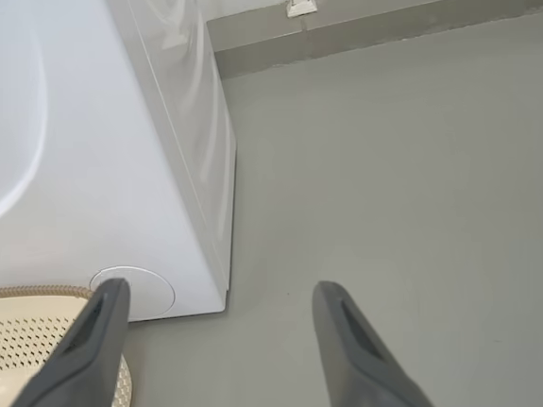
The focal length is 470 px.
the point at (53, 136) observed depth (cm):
39.3
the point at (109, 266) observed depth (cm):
49.8
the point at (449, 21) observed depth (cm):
109.0
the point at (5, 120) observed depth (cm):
40.0
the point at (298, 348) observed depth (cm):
51.0
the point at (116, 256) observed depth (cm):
48.9
